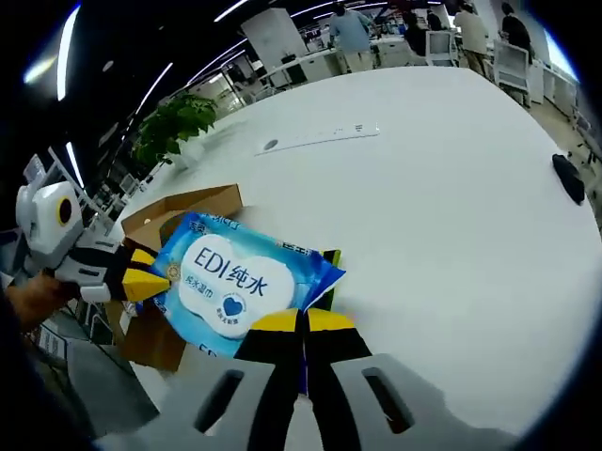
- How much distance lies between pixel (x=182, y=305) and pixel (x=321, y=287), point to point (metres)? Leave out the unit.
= 0.119
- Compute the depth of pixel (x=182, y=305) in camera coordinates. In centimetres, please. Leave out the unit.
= 13.6
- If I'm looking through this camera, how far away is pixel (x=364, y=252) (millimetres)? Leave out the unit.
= 195
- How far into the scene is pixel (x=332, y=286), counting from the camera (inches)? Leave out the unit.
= 4.9
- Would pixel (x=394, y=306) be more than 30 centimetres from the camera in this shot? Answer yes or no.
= No.
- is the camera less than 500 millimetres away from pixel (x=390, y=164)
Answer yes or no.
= Yes.
